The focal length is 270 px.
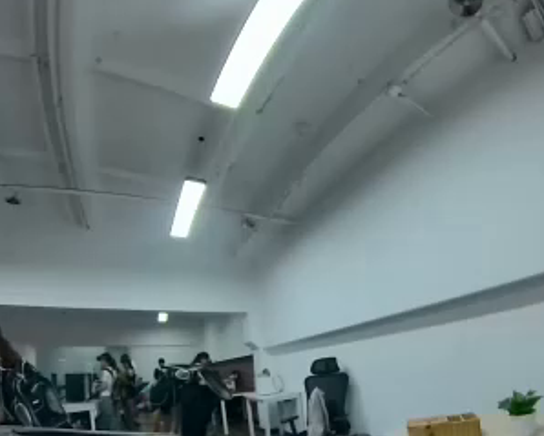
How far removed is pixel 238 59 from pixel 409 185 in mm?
1549

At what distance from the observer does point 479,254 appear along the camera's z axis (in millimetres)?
1426

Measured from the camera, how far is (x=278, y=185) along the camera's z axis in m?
3.558

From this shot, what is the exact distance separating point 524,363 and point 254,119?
9.559 ft

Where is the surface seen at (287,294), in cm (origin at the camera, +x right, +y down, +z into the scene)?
(18.4, 103.0, 370.9)

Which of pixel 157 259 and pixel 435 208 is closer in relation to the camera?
pixel 435 208

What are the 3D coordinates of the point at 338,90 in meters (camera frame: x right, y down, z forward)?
(0.528, -1.151, 2.429)

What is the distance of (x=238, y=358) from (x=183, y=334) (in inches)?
45.74

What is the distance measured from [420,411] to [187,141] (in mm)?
3413

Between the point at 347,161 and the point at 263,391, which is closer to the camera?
the point at 347,161

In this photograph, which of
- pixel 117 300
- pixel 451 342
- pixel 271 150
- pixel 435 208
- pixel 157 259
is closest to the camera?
pixel 451 342

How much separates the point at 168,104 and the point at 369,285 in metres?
2.489

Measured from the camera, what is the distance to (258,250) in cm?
488.6

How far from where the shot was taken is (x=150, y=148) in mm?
3139

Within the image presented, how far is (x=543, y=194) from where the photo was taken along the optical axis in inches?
44.69

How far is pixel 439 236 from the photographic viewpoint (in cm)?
175.8

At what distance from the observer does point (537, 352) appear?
972 millimetres

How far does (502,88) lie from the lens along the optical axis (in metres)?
1.524

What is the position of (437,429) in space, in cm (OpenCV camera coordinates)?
(59.3, 79.5, 70.7)

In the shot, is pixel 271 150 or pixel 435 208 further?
pixel 271 150

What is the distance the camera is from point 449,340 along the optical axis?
1.553 m

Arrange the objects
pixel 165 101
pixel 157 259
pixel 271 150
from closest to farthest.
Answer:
pixel 165 101 < pixel 271 150 < pixel 157 259

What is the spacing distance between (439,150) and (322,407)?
2.436 meters
